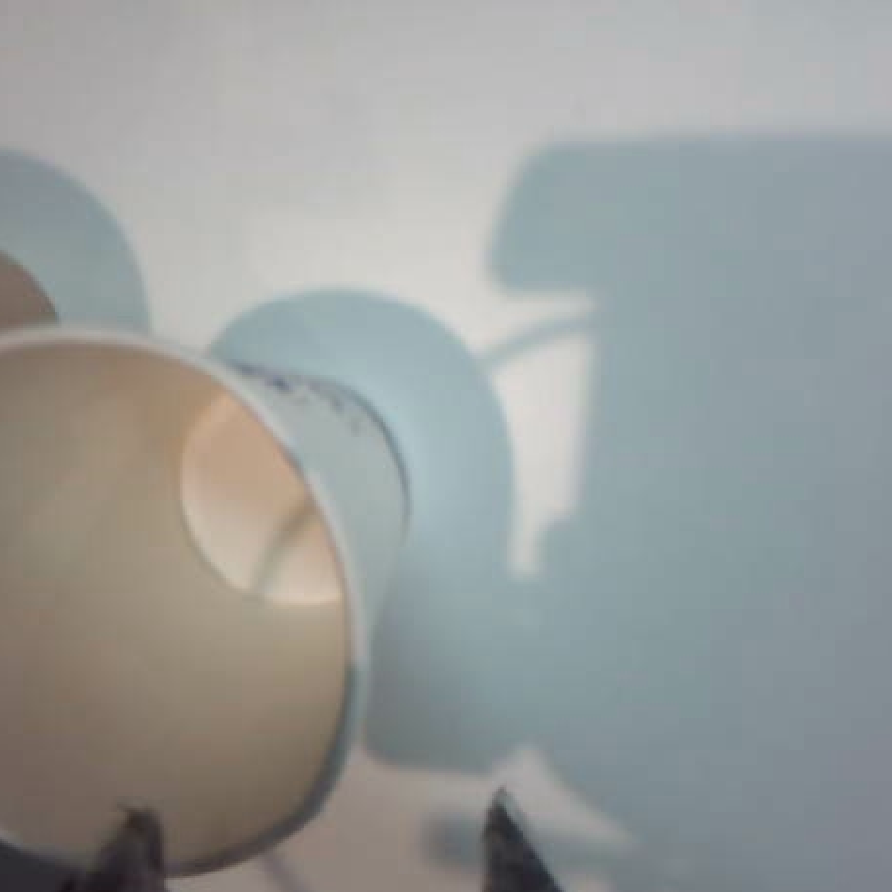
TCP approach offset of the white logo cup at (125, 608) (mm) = 68
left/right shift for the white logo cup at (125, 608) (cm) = left by 5
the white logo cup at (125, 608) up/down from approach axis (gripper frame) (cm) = down by 3
